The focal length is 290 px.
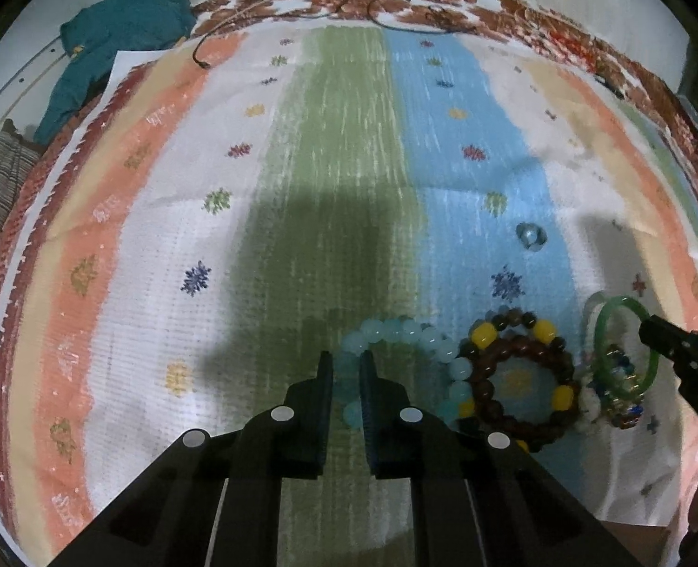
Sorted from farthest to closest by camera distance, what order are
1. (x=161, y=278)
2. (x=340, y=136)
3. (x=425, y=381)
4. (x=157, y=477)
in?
1. (x=340, y=136)
2. (x=161, y=278)
3. (x=425, y=381)
4. (x=157, y=477)

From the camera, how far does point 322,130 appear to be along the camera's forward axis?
0.206 metres

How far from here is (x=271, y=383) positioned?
5.17 inches

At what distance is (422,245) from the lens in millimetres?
162

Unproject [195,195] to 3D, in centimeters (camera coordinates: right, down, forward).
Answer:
(-11.3, -6.6, 18.1)

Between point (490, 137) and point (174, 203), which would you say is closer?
point (174, 203)

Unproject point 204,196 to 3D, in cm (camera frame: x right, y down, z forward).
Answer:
(-10.3, -6.3, 17.9)

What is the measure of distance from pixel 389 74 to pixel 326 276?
24.5 centimetres

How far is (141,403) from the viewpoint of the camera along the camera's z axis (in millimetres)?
124

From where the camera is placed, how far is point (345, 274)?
15.5 cm

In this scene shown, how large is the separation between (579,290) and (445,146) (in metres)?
0.147

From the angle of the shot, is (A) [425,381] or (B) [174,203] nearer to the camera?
(A) [425,381]

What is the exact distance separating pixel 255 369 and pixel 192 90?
0.342 meters

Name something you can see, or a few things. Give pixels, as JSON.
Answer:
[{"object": "pale aqua bead bracelet", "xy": [400, 331]}, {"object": "teal garment", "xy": [117, 35]}, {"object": "bangle", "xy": [600, 339]}, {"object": "small clear blue ring", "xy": [531, 236]}, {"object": "thin dark cord", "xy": [293, 15]}]

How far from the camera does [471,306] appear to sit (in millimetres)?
149

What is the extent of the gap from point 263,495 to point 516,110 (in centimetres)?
35.4

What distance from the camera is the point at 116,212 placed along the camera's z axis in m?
0.182

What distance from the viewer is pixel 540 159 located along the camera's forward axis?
0.635 feet
